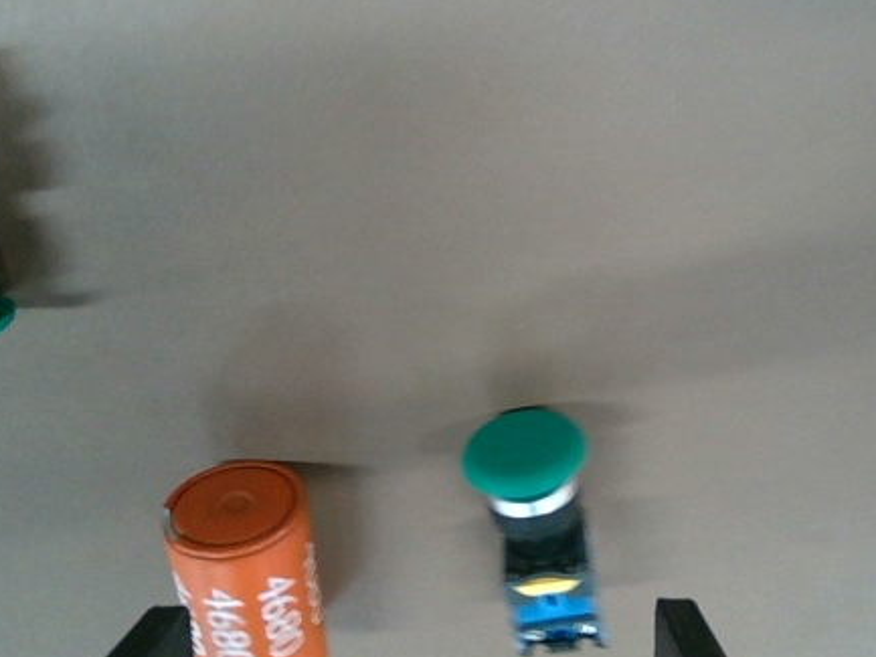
### If the green button at pixel x=527, y=451 were shoved straight toward the orange numbered cylinder at pixel x=239, y=536, which way would it slide in the camera's view, right or left?
Left.

### To slide the green button at pixel x=527, y=451 away from the orange numbered cylinder at pixel x=239, y=536, which way should I push it, left or right, from the camera's view?
Right.

